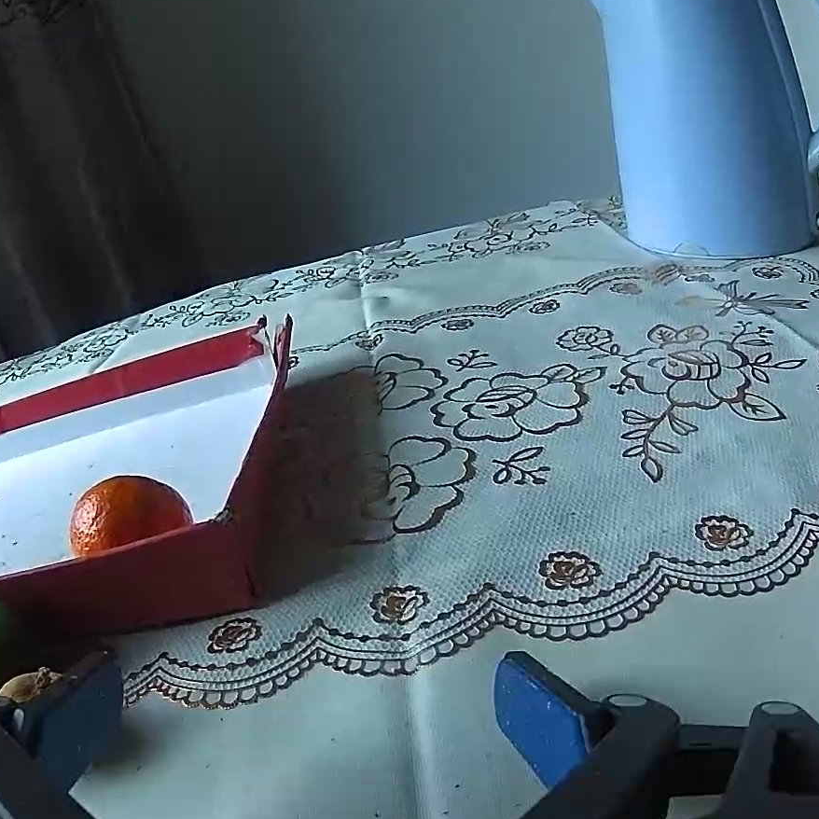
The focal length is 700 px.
Tell me which of the tangerine at (121, 511) and the light blue kettle sits nearer to the lens.
the tangerine
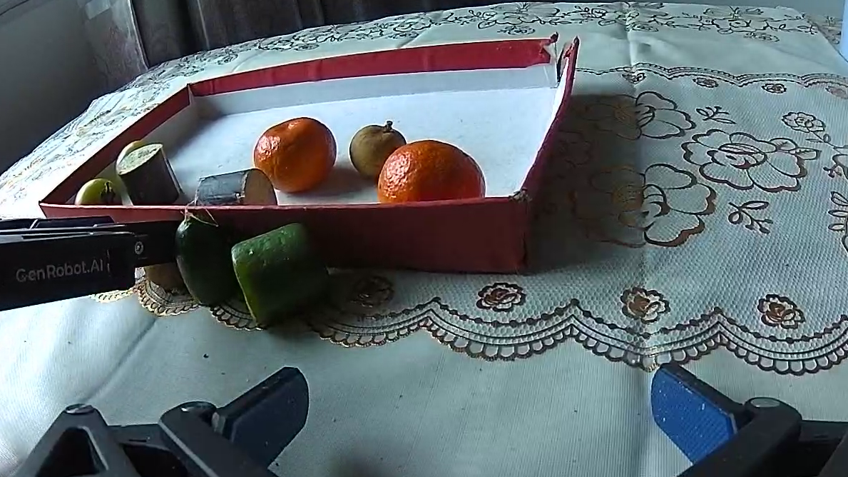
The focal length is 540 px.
Tell me which of the tangerine at (428, 169) and the red box sits nearer to the lens.
the tangerine
